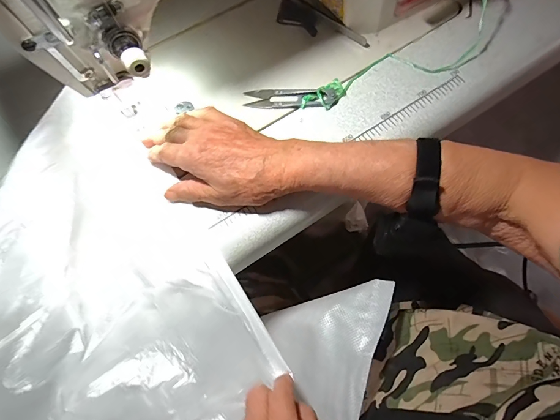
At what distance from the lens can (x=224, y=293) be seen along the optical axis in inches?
12.67

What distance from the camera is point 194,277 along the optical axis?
0.321 m

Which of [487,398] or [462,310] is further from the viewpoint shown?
[462,310]

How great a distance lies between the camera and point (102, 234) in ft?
1.090

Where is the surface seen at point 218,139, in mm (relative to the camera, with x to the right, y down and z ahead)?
(-54, -64, 316)

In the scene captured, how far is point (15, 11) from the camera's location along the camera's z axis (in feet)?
0.758

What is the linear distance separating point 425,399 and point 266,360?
0.567 ft

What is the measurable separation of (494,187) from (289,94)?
0.753 ft

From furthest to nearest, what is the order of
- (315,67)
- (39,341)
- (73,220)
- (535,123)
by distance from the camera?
(535,123), (315,67), (73,220), (39,341)

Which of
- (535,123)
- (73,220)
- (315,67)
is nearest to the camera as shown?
(73,220)

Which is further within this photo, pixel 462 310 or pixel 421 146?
pixel 462 310

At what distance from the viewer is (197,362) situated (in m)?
0.295

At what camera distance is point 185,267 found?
1.070ft

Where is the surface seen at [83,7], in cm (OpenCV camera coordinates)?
(-12.9, -13.5, 24.3)

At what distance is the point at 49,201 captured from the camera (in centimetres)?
32.2

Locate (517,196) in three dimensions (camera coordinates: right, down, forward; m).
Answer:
(0.192, -0.011, 0.259)

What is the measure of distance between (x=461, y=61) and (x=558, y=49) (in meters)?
0.108

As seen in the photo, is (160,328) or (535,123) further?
(535,123)

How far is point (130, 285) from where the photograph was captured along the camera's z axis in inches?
12.60

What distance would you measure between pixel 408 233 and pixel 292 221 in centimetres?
11.3

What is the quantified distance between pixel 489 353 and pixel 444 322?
0.056 m

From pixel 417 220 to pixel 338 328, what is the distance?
178 millimetres

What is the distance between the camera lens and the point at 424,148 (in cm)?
29.2
